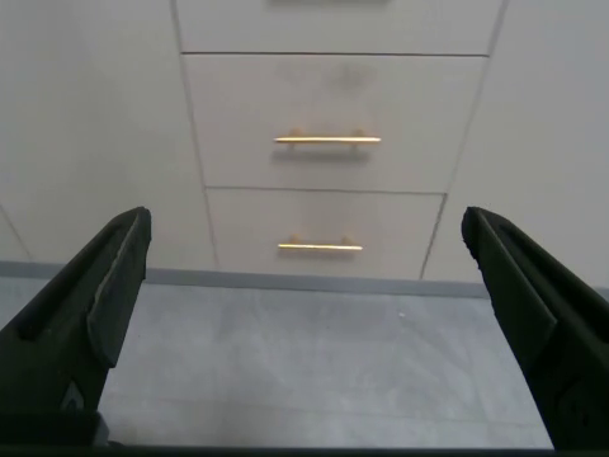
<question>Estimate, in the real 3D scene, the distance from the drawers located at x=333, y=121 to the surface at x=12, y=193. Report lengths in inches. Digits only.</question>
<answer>24.4</answer>
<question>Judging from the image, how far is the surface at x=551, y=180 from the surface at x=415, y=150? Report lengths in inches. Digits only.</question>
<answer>9.1</answer>
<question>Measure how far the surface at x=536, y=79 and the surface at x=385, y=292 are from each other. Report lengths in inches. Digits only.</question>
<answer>19.1</answer>
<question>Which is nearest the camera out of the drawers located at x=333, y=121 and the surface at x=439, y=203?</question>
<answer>drawers located at x=333, y=121</answer>
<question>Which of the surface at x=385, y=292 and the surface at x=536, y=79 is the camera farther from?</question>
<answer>surface at x=385, y=292</answer>
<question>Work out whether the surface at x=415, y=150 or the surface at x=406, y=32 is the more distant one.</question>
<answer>surface at x=415, y=150</answer>
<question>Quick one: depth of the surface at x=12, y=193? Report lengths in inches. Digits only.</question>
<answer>29.8</answer>
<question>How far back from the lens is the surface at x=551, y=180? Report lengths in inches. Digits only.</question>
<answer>27.3</answer>
